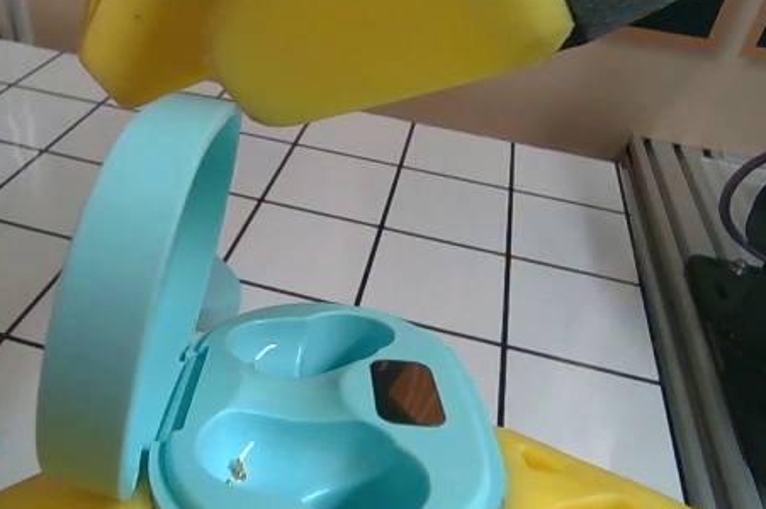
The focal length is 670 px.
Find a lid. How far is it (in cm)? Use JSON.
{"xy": [129, 301], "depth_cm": 5.9}
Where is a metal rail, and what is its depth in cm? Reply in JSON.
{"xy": [664, 326], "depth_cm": 46.5}
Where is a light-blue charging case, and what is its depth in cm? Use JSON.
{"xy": [333, 470], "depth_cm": 7.2}
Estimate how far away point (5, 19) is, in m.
0.790
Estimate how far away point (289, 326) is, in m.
0.094
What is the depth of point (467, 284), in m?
0.487
